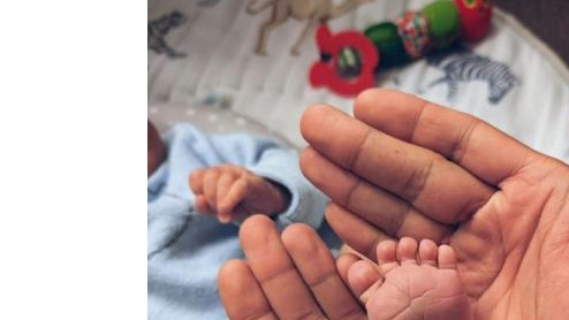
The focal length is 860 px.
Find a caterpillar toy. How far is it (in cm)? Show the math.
Pixel: (396, 40)
Edges: (309, 75), (491, 6)
Apparent span = √((491 − 309)² + (75 − 6)²) = 195 px
True span ≈ 17.0 cm
Distance from the camera = focal length × true span ÷ apparent span = 860 × 17.0 ÷ 195 = 75.0 cm
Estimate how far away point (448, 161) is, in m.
0.469
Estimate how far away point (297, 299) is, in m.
0.506
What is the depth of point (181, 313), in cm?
64.6
